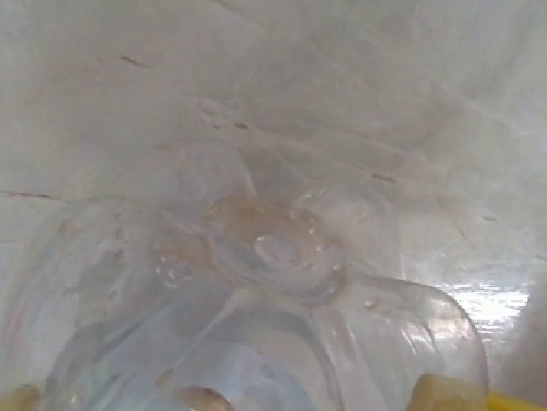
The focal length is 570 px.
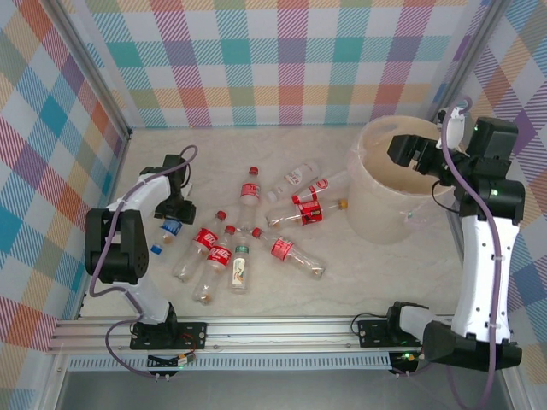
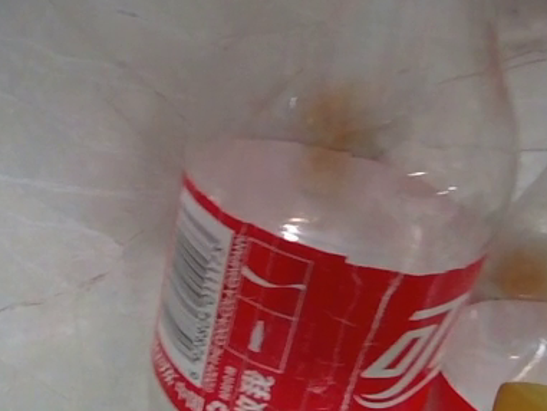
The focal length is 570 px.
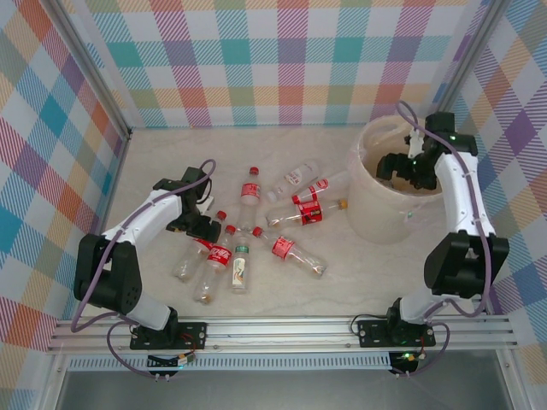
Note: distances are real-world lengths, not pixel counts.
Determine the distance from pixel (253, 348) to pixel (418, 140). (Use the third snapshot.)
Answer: 7.4 cm
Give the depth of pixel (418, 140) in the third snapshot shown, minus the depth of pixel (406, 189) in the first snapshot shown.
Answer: 2.3 cm
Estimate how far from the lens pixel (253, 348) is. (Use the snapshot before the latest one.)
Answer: 9.7 cm
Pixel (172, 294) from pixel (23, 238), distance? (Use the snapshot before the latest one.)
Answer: 7.0 cm
